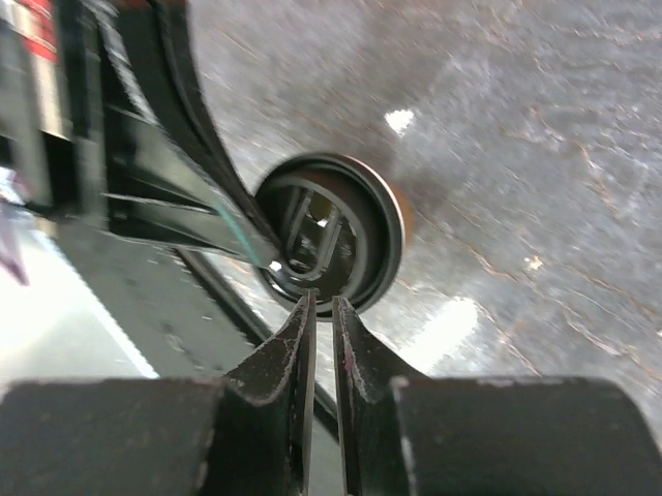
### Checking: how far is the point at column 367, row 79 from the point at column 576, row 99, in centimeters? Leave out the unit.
13.2

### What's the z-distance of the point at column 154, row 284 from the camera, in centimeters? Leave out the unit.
39.4

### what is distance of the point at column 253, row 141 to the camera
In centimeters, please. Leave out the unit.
32.8

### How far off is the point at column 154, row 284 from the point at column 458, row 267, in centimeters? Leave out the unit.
28.5

